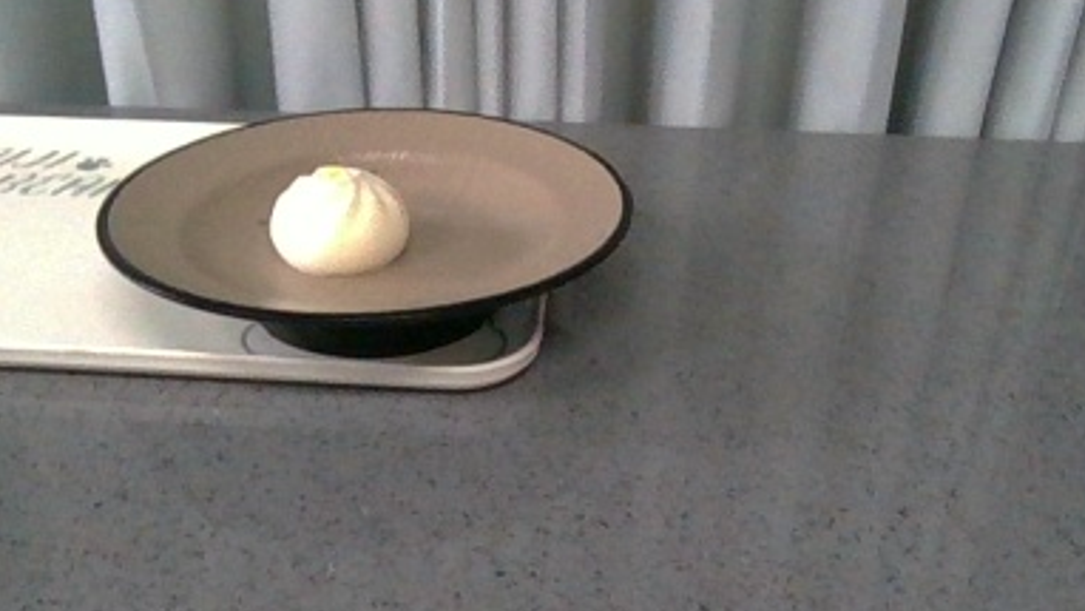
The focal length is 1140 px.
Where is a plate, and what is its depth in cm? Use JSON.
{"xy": [518, 208], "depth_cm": 52.4}
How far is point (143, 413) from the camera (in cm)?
43.7
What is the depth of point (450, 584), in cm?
35.9
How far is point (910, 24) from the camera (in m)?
0.733
